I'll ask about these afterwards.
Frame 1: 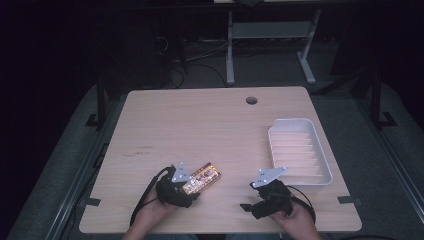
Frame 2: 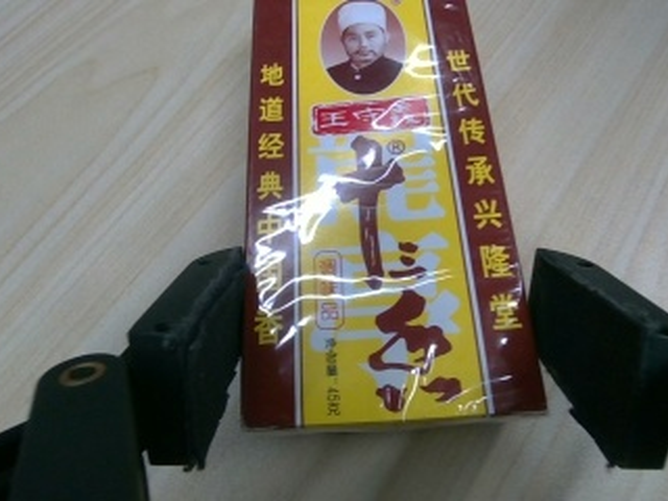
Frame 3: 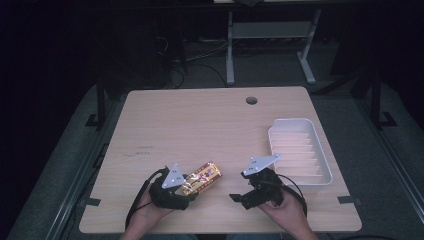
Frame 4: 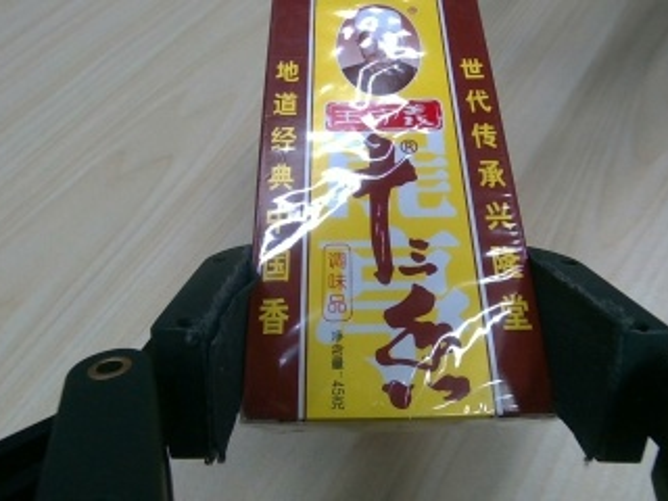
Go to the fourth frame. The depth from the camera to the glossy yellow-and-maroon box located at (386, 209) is 3.4 in.
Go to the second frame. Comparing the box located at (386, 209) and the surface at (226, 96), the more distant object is the surface at (226, 96).
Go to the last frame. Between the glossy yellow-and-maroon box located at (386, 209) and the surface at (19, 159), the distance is 7.7 in.
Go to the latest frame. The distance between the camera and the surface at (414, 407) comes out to 2.8 in.
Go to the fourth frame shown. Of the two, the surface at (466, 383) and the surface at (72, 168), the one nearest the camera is the surface at (466, 383).
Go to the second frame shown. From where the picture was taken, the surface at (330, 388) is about 3.3 in away.
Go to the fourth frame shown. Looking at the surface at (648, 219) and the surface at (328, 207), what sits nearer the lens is the surface at (328, 207).
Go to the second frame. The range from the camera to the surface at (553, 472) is 4.0 in.
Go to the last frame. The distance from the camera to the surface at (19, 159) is 8.1 in.
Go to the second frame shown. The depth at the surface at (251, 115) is 4.3 in.
